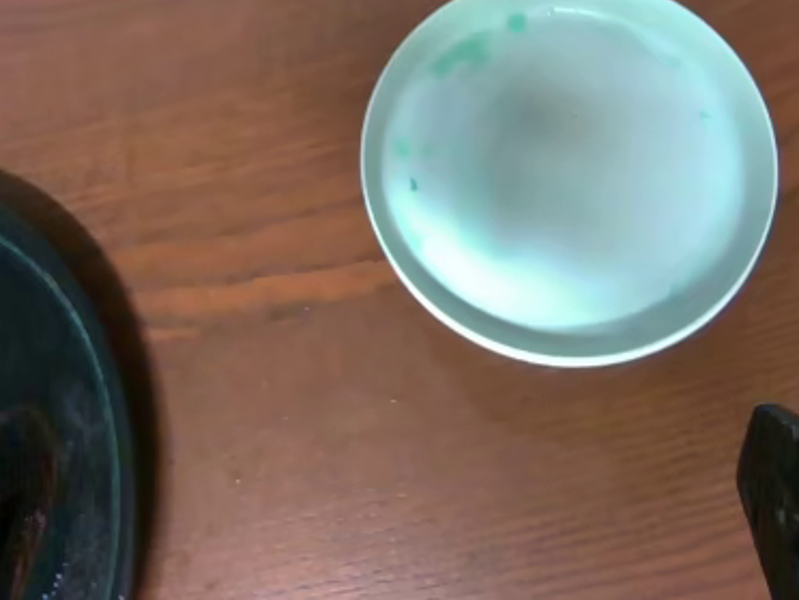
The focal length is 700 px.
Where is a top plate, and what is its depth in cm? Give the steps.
Position in the image: (568, 160)
Opposite edges: (359, 169), (778, 169)
Apparent size = 778 - 359 = 419 px
True size ~ 18.9 cm
Depth = focal length * true size / apparent size = 700 * 18.9 / 419 = 31.6 cm
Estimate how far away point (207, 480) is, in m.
0.318
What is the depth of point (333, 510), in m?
0.306
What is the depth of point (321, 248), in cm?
34.6
